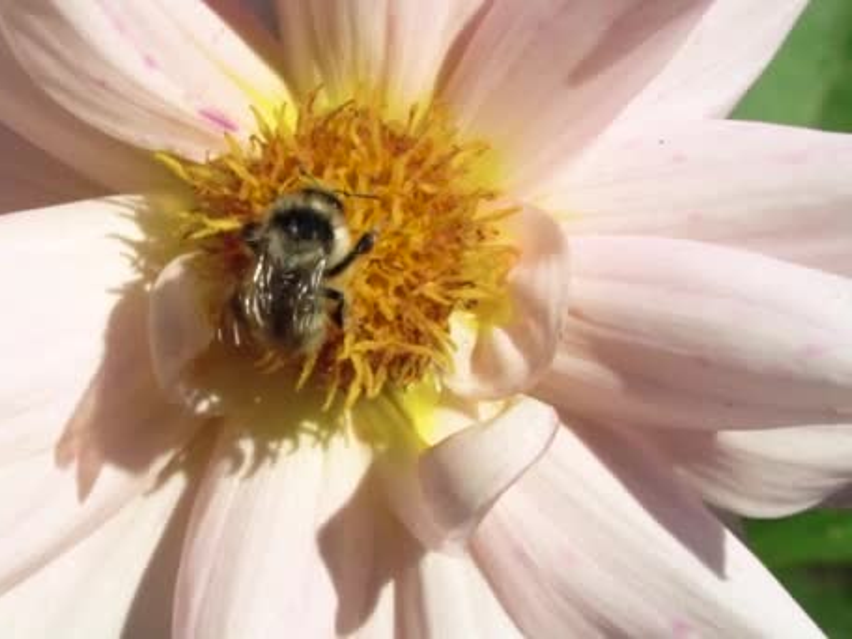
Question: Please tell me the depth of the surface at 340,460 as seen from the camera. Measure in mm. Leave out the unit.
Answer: 195

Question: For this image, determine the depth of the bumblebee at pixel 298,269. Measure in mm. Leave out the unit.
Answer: 181

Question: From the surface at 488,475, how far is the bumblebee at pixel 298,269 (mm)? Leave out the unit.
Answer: 25

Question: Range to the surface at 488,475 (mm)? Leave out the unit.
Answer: 171

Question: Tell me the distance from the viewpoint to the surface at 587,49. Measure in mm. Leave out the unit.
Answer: 180

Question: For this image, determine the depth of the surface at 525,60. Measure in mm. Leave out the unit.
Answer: 184

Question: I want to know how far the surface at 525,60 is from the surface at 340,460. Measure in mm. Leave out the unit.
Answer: 40

